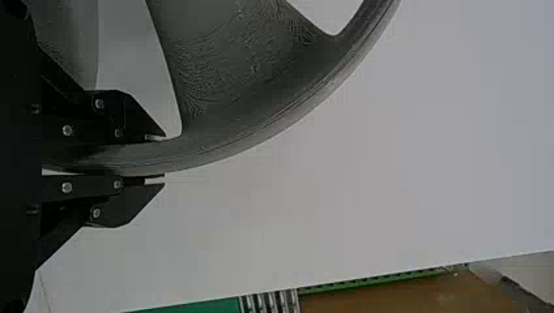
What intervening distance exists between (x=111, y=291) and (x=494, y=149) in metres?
0.394

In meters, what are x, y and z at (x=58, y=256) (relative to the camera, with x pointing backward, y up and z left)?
(-0.269, -0.094, 0.212)

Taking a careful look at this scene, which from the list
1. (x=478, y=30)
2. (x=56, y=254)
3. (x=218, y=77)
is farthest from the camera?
(x=56, y=254)

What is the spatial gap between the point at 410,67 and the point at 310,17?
100mm

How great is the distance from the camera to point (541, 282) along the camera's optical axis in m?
1.356

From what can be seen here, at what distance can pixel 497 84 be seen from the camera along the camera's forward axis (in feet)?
0.836

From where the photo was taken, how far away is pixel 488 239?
0.909 ft

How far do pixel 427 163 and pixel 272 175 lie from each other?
147mm

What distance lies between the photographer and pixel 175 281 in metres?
0.275

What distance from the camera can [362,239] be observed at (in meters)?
0.274

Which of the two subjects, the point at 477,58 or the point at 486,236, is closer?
the point at 477,58

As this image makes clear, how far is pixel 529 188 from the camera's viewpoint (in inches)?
10.64

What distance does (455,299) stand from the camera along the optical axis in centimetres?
106.4

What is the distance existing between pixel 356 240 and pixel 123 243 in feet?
0.735

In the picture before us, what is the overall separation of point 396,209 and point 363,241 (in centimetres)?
4.5

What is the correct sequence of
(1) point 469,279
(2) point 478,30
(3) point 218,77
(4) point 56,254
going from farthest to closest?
(1) point 469,279 → (4) point 56,254 → (2) point 478,30 → (3) point 218,77

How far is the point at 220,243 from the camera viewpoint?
271 mm

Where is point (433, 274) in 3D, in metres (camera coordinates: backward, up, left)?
(-1.219, -0.505, -0.675)

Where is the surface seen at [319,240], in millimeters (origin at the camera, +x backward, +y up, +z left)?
(-273, -79, -40)

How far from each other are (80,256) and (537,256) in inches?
71.94

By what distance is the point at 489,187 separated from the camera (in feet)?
0.883

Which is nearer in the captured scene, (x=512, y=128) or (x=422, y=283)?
(x=512, y=128)

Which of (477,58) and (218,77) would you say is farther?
(477,58)
